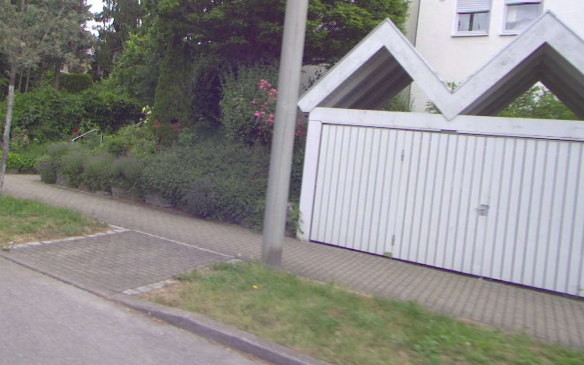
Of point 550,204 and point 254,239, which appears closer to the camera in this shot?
point 550,204

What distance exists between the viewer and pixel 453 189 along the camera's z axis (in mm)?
7471

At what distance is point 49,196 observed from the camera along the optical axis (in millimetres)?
9668

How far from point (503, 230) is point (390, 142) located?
2.06 meters

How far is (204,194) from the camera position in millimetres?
9145

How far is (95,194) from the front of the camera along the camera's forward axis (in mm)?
10644

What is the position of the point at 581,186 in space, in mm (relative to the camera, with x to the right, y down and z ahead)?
(3942, 34, 6818)

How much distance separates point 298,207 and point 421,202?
7.03 ft

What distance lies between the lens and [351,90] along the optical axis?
29.0ft

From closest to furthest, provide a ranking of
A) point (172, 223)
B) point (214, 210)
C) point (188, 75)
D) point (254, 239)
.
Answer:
point (254, 239)
point (172, 223)
point (214, 210)
point (188, 75)

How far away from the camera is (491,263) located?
23.9 feet

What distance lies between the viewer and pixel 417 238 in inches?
303

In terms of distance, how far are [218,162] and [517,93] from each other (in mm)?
6090

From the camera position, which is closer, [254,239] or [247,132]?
[254,239]

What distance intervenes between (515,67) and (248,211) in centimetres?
499

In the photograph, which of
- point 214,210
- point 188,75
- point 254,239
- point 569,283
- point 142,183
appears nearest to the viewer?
point 569,283

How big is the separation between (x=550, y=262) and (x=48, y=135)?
1419 cm

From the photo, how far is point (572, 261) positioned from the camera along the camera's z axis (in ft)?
22.6

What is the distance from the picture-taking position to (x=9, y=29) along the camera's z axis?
298 inches

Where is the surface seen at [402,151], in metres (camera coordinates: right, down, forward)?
(1.78, -0.50, 7.82)

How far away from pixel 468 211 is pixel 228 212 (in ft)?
14.1

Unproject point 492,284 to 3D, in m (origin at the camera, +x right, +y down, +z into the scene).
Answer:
(2.89, 1.41, 7.17)

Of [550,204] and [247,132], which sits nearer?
[550,204]
